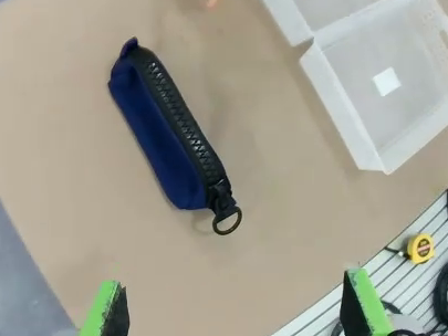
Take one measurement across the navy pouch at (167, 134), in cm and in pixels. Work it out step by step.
Actual span ≈ 26.5 cm
Endpoints: (121, 55), (226, 233)
Apparent span = sqrt((226 - 121)^2 + (233 - 55)^2) = 207 px
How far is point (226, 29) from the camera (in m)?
0.556
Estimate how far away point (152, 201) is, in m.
0.509
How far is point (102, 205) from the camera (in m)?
0.494
